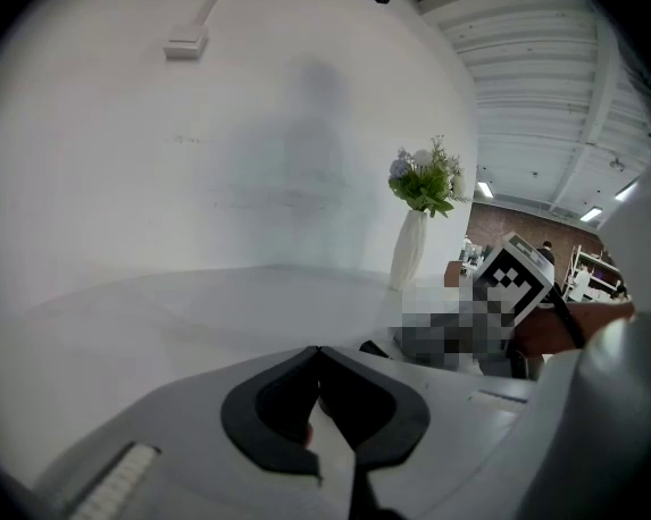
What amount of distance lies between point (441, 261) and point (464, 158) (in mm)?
799

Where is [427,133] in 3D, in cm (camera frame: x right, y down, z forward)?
(51.5, -63.7, 68.2)

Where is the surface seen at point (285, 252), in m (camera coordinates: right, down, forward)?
(-0.116, -0.022, 0.490)

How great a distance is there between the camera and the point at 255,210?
411mm

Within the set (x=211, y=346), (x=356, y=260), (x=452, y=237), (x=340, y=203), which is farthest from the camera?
(x=452, y=237)

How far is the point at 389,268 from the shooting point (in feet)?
2.570

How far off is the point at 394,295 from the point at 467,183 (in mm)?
1389

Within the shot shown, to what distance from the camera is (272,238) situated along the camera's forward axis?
1.498ft

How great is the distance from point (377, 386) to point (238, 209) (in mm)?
442

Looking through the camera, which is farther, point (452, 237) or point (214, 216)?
point (452, 237)

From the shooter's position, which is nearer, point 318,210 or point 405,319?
point 405,319

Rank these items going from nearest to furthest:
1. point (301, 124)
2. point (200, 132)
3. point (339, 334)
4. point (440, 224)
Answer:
point (339, 334) < point (200, 132) < point (301, 124) < point (440, 224)

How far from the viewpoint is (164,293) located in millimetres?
252

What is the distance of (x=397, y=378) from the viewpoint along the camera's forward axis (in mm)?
65

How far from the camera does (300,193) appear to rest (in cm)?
46.2

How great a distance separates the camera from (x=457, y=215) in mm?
1101

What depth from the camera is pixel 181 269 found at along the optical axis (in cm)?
34.5

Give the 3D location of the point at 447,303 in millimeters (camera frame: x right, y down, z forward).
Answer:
(335, 118, 410)

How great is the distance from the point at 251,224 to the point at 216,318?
263mm

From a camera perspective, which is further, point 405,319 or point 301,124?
point 301,124

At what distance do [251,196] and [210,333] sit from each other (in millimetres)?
329

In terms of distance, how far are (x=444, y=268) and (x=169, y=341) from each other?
1.567 metres

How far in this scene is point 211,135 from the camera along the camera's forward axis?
30.0 centimetres
